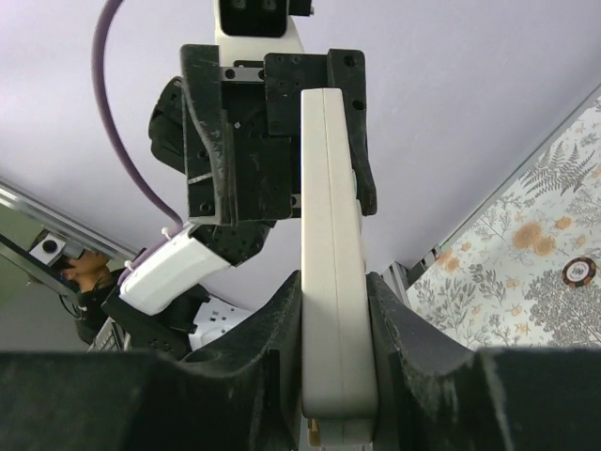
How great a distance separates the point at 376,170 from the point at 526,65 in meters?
0.311

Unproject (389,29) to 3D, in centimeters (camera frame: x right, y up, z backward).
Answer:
(14.3, 31.4, -64.0)

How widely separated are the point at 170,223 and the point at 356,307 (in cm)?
74.9

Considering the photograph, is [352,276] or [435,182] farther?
[435,182]

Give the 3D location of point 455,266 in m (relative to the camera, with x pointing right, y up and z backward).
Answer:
(0.261, -0.068, -0.659)

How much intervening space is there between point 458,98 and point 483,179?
167 mm

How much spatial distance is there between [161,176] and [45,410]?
0.778m

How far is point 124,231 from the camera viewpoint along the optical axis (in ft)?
2.707

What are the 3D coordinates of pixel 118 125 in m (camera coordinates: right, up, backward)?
(-0.311, 0.172, -0.731)

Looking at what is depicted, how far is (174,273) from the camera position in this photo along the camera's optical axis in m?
0.458

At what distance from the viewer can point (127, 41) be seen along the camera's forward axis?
0.667 metres

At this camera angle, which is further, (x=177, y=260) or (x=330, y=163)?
(x=177, y=260)

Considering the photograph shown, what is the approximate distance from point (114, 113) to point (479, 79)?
2.054ft

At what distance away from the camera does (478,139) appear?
71.9 cm

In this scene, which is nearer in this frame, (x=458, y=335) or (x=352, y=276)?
(x=352, y=276)

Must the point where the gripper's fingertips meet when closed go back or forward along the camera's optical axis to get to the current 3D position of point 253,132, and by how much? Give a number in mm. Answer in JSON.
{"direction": "forward", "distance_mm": 103}

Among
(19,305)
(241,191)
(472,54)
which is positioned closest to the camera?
(241,191)

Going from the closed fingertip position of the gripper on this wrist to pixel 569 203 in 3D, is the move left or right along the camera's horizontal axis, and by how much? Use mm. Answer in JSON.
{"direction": "right", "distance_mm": 352}

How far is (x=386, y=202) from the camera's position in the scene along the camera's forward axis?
0.782 m

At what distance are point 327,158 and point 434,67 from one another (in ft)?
1.973

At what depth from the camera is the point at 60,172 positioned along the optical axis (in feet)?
2.528

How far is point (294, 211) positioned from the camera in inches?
9.87

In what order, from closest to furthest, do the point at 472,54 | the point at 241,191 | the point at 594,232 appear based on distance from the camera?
the point at 241,191 < the point at 594,232 < the point at 472,54

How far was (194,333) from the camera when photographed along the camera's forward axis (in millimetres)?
524

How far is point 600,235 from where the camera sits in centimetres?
45.2

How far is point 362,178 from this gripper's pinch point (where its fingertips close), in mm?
56

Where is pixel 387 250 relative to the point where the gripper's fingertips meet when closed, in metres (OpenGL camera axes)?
(0.168, -0.032, -0.686)
